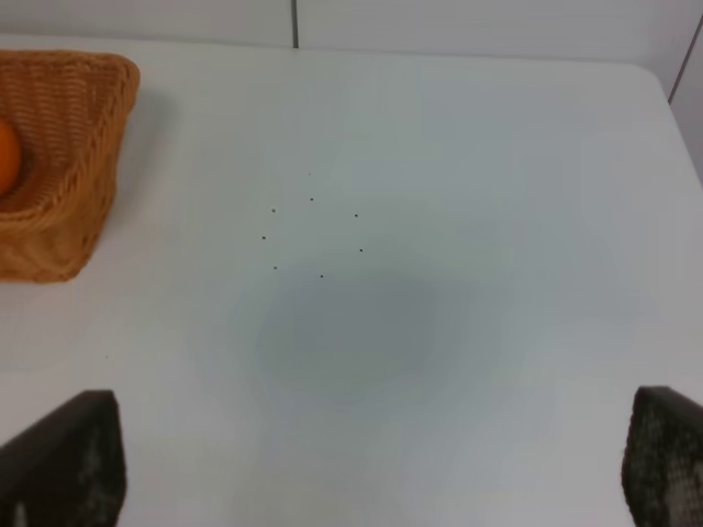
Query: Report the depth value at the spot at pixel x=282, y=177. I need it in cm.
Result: 55.9 cm
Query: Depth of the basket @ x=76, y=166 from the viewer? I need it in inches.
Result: 17.1 in
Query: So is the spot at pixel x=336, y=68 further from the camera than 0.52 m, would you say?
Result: yes
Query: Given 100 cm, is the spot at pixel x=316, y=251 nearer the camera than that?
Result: yes
